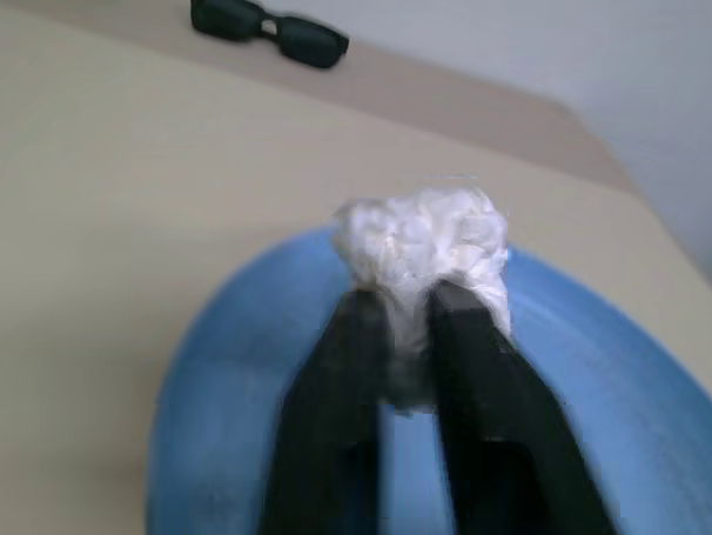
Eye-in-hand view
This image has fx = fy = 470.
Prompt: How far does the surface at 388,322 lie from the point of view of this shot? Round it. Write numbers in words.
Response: nine centimetres

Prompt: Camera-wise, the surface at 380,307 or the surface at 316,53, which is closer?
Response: the surface at 380,307

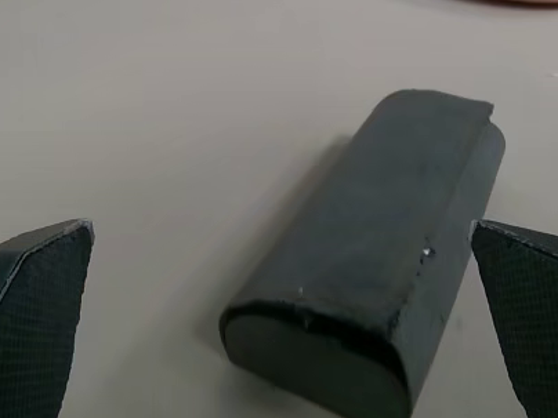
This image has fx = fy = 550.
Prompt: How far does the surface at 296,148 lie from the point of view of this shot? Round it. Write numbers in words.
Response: twenty-seven centimetres

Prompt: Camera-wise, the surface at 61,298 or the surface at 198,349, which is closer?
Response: the surface at 61,298

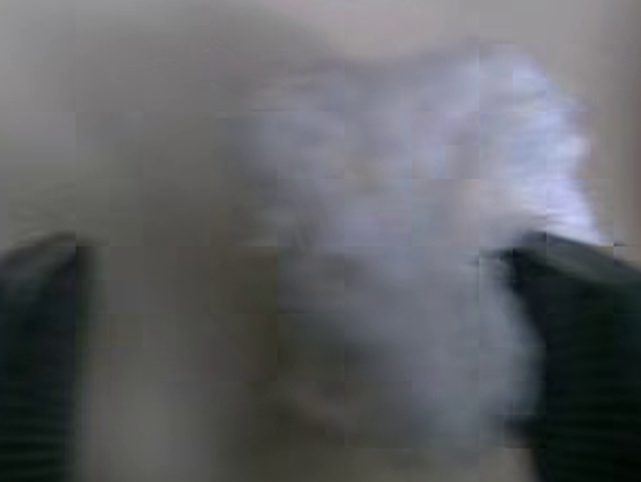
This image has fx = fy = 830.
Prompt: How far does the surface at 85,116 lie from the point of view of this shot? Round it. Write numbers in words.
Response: twelve centimetres

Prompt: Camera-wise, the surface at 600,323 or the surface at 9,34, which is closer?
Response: the surface at 600,323

